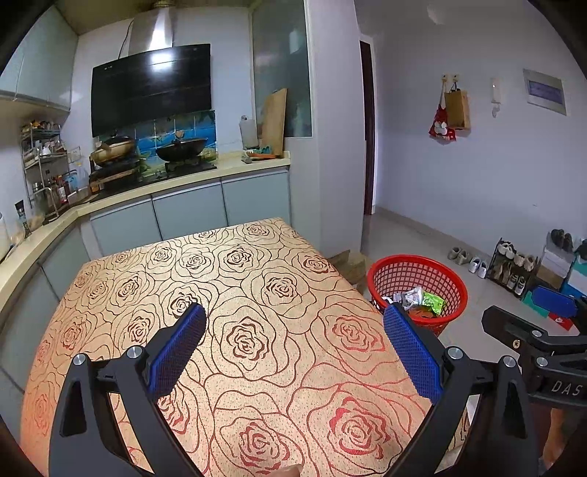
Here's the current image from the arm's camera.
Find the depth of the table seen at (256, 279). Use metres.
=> Estimated at 0.406m.
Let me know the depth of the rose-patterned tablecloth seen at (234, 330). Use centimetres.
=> Somewhere near 29.8cm.
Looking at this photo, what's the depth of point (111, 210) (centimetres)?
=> It's 81.3cm away.
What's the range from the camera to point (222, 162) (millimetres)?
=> Close to 1266mm.
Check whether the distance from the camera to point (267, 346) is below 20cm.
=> No
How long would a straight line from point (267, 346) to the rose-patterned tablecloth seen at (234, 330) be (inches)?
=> My estimate is 2.3in.
